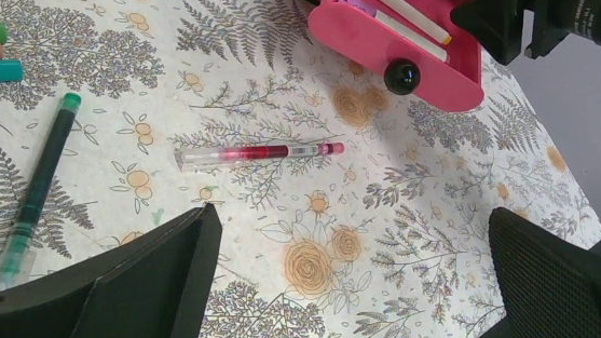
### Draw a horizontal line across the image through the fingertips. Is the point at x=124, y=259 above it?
No

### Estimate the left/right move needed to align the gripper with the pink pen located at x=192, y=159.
Left: 107 mm

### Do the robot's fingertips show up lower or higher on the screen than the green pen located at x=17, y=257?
Higher

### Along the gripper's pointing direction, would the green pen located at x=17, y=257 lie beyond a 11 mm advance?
Yes

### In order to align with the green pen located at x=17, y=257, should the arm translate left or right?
Left

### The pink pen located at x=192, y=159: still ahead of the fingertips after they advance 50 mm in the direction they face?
Yes

